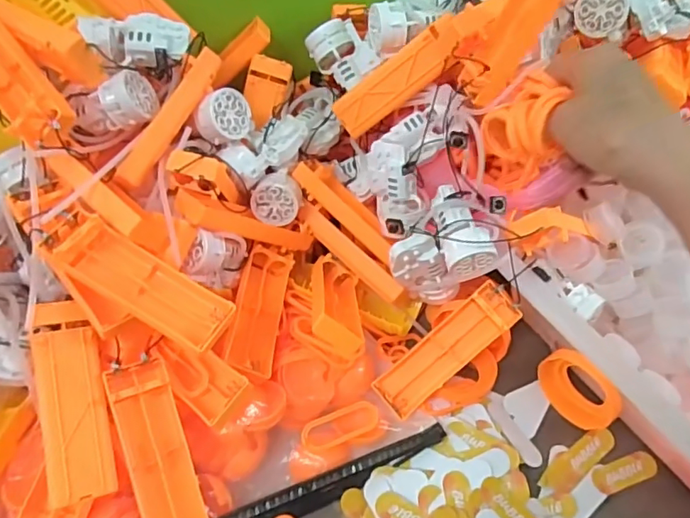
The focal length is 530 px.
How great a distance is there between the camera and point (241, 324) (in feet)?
1.211

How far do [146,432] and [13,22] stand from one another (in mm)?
269

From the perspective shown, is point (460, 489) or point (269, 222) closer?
point (460, 489)

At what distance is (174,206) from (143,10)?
0.151 m

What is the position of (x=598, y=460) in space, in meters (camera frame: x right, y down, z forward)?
(0.177, 0.141, 0.362)

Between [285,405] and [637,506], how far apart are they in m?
0.247

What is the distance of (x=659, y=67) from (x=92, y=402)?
431 mm

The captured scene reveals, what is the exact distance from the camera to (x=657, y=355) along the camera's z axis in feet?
1.146

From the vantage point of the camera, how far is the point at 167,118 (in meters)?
0.359

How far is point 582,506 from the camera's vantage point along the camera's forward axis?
34.5 centimetres

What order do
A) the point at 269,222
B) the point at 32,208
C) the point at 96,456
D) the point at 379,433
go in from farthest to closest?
the point at 269,222, the point at 379,433, the point at 32,208, the point at 96,456

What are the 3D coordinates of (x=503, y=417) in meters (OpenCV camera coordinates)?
(0.117, 0.116, 0.383)

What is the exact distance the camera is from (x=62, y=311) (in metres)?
0.306

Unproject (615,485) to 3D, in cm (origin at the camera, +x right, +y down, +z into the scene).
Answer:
(18.5, 15.4, 35.3)

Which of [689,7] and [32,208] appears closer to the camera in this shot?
[32,208]

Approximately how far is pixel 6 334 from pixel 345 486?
9.01 inches

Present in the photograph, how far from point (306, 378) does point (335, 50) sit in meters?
0.251

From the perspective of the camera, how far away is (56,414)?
0.938ft

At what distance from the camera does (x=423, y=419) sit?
1.191ft

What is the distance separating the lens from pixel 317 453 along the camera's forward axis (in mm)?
345

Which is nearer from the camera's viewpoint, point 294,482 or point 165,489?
point 165,489

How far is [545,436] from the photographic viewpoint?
377mm

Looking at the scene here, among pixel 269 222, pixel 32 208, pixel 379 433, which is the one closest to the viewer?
pixel 32 208
